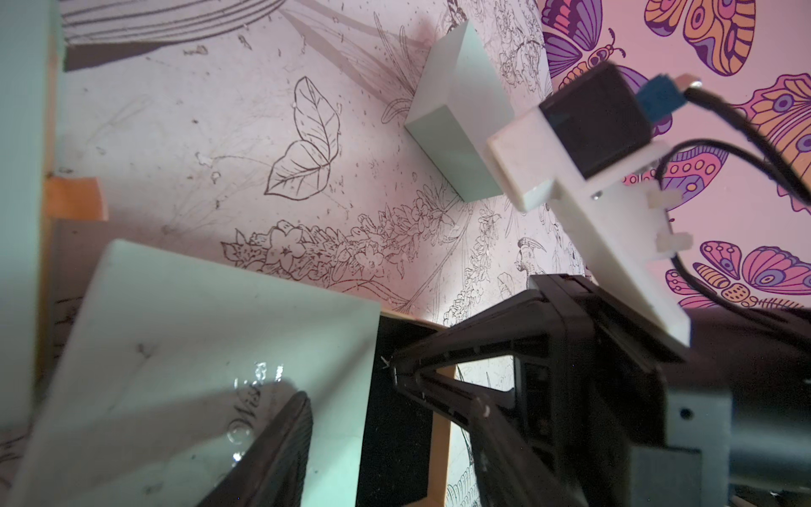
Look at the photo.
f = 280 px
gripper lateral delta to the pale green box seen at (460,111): right: 4.7 cm
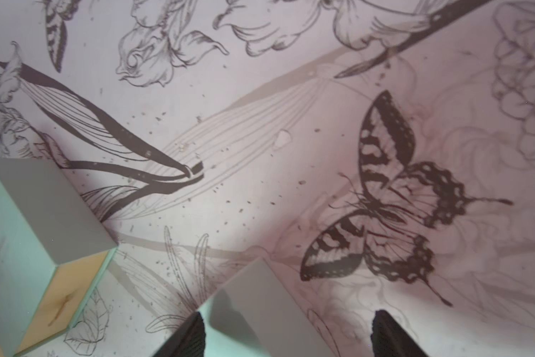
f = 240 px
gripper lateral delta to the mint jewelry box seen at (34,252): left: 14.9 cm
